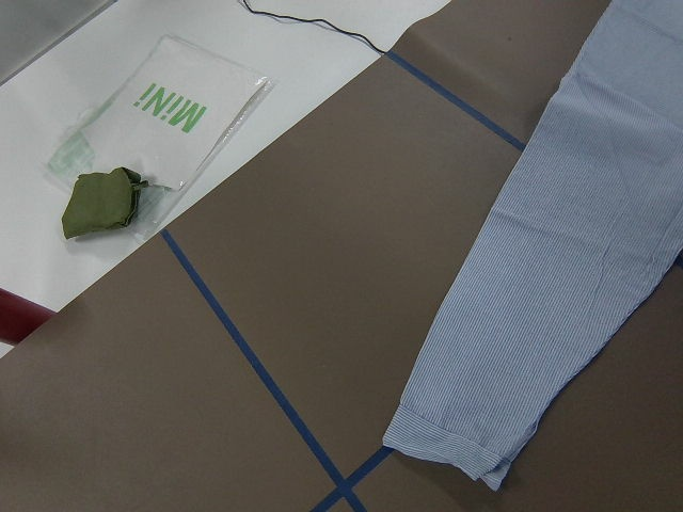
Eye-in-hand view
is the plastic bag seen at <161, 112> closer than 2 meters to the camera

Yes

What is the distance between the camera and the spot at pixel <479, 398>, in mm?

~481 millimeters

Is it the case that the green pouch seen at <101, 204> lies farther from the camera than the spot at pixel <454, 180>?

Yes

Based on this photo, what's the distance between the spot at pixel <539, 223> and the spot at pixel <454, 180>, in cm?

~11.0 centimeters

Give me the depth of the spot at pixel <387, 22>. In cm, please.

~87.6 centimeters

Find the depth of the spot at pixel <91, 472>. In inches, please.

~21.4 inches

